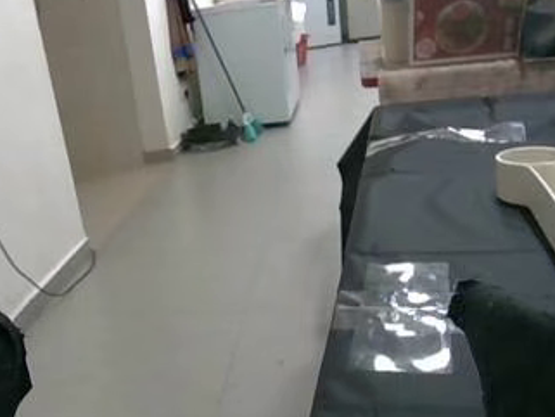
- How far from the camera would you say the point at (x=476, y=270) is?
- 0.491m
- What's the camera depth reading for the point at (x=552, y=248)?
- 0.513m
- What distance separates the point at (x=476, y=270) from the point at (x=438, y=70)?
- 0.898m
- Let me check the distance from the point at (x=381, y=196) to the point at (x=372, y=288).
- 0.194m
